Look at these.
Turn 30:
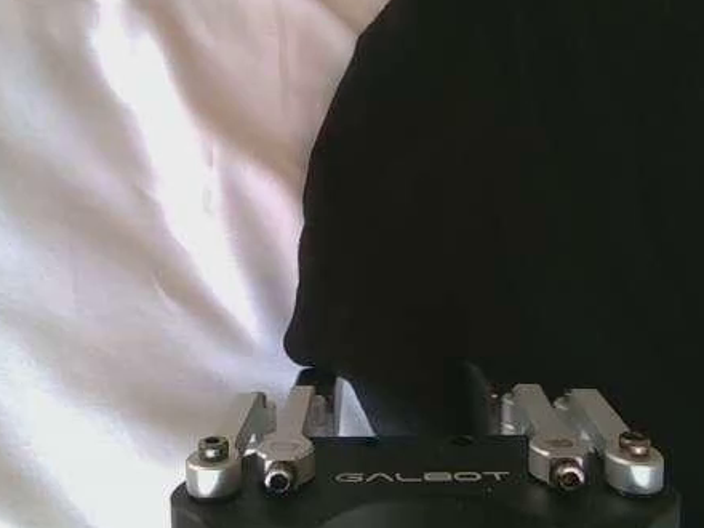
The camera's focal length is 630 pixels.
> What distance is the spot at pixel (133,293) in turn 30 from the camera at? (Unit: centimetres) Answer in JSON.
{"answer_cm": 20.5}
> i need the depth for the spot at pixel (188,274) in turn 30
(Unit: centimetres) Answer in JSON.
{"answer_cm": 21.4}
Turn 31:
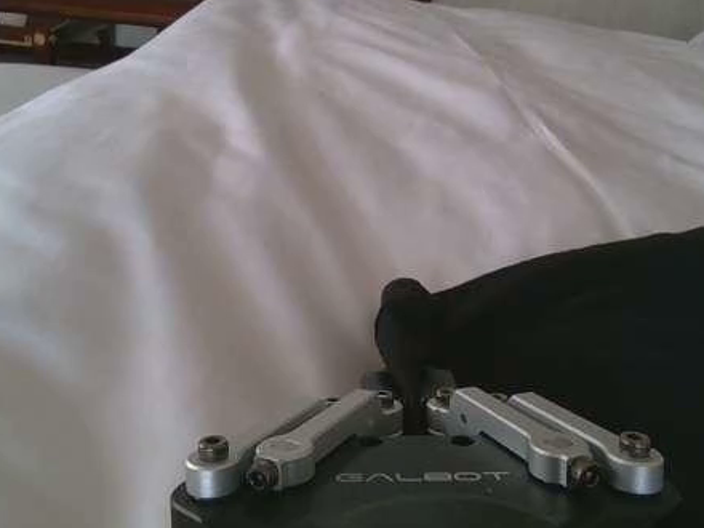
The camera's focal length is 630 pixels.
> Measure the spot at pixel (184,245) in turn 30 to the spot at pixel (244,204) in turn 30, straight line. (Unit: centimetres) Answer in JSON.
{"answer_cm": 2.6}
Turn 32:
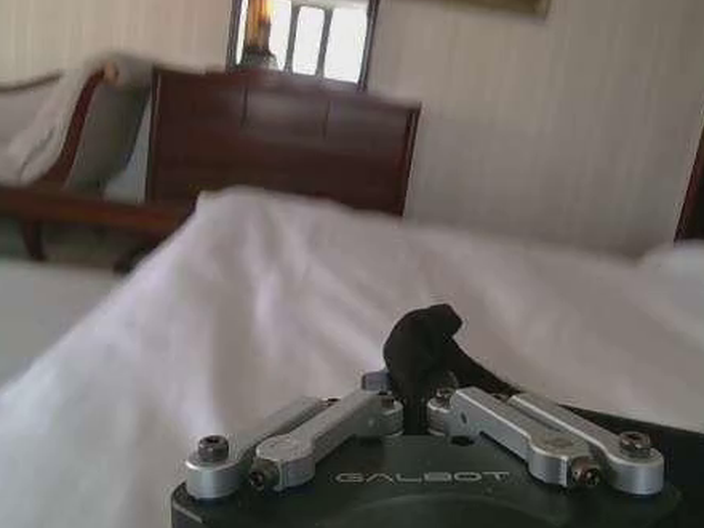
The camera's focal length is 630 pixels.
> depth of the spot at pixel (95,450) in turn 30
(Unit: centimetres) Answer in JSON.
{"answer_cm": 18.6}
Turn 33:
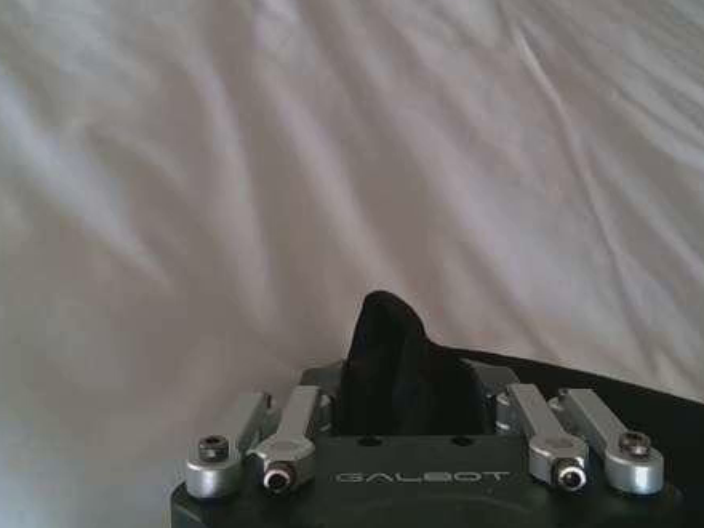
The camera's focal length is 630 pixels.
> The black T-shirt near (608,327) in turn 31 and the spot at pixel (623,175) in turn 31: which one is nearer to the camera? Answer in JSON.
{"answer": "black T-shirt near (608,327) in turn 31"}
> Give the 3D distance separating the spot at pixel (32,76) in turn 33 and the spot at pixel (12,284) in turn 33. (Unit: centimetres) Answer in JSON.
{"answer_cm": 12.6}
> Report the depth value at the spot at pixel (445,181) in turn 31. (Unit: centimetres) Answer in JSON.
{"answer_cm": 35.2}
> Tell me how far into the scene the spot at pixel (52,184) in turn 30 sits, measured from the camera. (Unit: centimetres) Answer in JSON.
{"answer_cm": 20.6}
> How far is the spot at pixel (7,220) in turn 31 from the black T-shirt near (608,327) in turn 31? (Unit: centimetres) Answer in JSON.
{"answer_cm": 24.0}
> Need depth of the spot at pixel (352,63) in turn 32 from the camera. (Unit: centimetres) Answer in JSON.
{"answer_cm": 311.4}
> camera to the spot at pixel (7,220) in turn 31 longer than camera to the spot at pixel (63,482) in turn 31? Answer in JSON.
{"answer": true}
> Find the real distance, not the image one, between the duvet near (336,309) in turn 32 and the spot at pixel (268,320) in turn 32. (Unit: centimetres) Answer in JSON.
{"answer_cm": 8.6}
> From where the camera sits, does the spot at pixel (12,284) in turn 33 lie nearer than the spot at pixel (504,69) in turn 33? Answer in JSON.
{"answer": true}
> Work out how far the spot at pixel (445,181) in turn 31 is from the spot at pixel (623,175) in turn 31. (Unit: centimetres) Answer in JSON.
{"answer_cm": 11.4}
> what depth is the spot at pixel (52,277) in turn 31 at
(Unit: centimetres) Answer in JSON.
{"answer_cm": 22.4}
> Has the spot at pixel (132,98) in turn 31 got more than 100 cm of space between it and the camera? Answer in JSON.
{"answer": false}
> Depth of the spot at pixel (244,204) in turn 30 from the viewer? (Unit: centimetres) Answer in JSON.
{"answer_cm": 22.7}
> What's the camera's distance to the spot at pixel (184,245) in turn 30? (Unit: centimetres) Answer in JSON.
{"answer_cm": 21.7}
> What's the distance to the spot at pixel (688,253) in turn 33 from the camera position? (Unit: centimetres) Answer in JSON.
{"answer_cm": 35.1}
